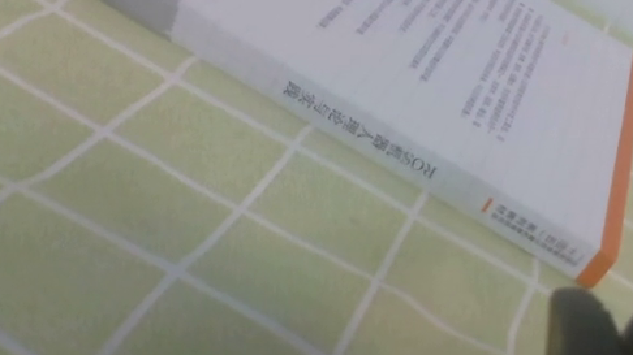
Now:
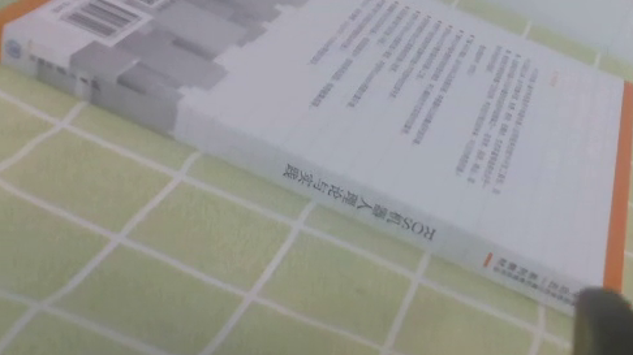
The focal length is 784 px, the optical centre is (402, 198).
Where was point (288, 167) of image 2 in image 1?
[289, 84]
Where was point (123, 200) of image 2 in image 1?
[112, 94]
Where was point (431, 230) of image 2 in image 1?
[432, 168]
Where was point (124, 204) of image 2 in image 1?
[113, 98]
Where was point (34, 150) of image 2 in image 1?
[21, 29]
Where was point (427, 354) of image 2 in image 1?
[419, 290]
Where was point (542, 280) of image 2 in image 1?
[540, 232]
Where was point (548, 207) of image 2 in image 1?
[552, 161]
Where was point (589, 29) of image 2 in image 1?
out of view
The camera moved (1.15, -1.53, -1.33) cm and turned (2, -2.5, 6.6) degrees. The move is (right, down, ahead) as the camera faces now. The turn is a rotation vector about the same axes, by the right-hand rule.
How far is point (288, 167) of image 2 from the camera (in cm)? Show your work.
Match in image 1: (289, 84)
Lens distortion: small
With the camera's turn undone = (289, 84) rotated by (-2, 2.5, -6.6) degrees = (313, 124)
Shift in y = 124 − 167 = -43 px
Pixels from centre = 124 − 198 = -74 px
Depth = (focal length × move down − pixels from centre × move ahead) / shift = (784 × (-1.53) − (-74) × (-1.33)) / (-43) = (-1199.52 − 98.42) / (-43) = -1297.94 / (-43) = 30.2 cm
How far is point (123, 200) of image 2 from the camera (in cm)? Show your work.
Match in image 1: (112, 94)
Lens distortion: small
With the camera's turn undone = (112, 94) rotated by (-2, 2.5, -6.6) degrees = (143, 154)
Shift in y = 154 − 200 = -46 px
Pixels from centre = 154 − 198 = -44 px
Depth = (focal length × move down − pixels from centre × move ahead) / shift = (784 × (-1.53) − (-44) × (-1.33)) / (-46) = (-1199.52 − 58.52) / (-46) = -1258.04 / (-46) = 27.3 cm
